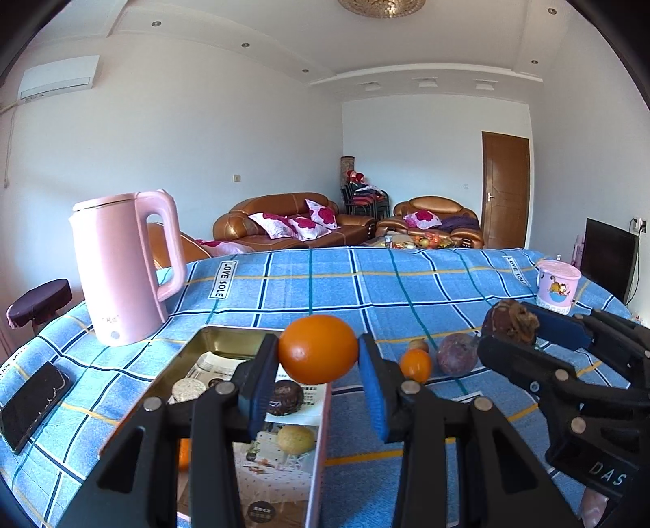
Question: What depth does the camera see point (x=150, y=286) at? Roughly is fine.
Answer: 31 centimetres.

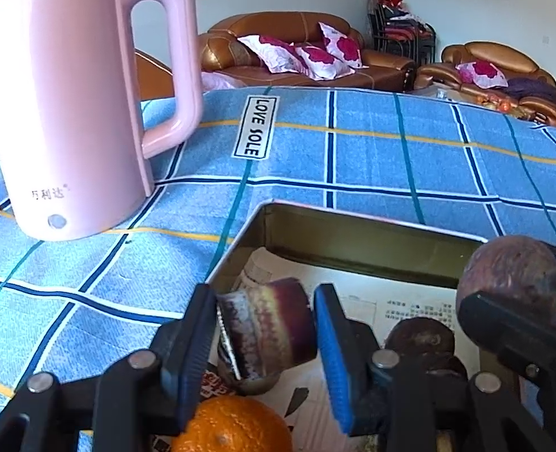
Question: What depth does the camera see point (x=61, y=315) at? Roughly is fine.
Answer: 17 centimetres.

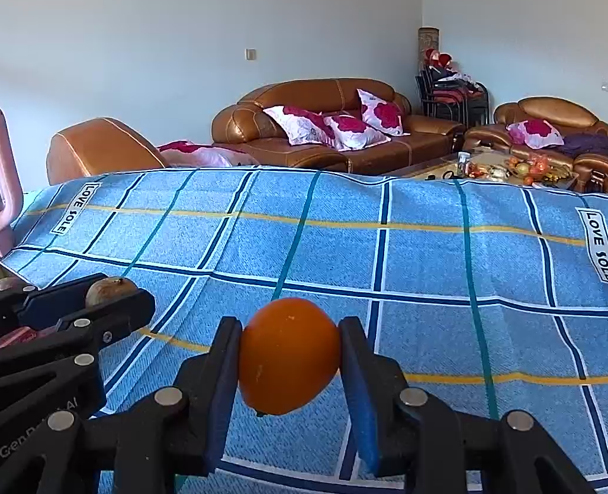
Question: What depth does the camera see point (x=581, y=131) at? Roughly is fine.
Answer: 249 centimetres.

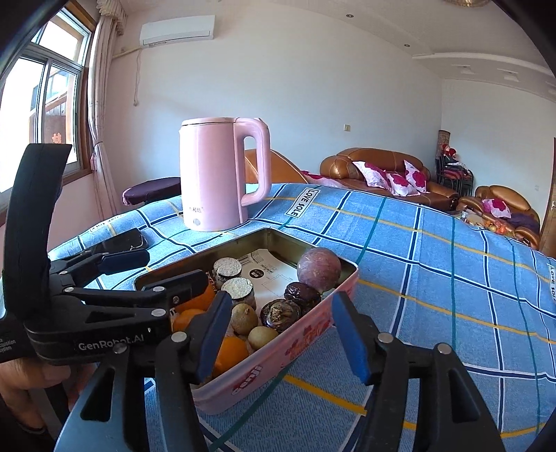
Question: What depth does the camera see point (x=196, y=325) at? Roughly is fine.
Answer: 8 centimetres.

